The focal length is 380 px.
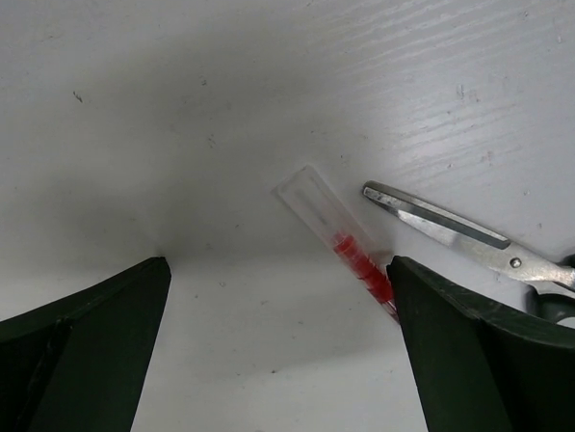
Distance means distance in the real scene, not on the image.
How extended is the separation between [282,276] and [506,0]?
0.381ft

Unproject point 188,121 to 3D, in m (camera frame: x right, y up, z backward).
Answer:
(-0.031, 0.030, -0.120)

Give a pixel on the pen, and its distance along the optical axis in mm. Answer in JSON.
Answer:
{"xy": [353, 255], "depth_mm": 144}

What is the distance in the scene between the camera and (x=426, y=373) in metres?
0.110

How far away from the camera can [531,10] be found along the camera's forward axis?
10.4 cm

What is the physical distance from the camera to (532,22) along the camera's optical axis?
106 millimetres

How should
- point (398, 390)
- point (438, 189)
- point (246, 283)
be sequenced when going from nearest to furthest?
1. point (438, 189)
2. point (246, 283)
3. point (398, 390)

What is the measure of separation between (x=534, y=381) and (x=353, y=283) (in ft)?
0.317

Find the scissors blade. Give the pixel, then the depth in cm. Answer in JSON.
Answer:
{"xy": [445, 226], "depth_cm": 14.1}

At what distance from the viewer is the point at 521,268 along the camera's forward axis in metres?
0.152

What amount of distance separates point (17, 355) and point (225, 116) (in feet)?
0.267

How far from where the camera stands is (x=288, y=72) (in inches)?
4.42

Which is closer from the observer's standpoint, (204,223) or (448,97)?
(448,97)

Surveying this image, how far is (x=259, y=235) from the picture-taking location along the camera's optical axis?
5.62 inches

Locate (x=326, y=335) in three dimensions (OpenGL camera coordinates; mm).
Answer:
(18, -55, -173)

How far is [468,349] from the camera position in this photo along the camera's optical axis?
0.271 feet

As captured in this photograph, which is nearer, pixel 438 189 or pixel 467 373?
pixel 467 373

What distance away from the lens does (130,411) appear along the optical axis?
11.6cm

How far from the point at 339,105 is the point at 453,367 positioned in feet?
0.264
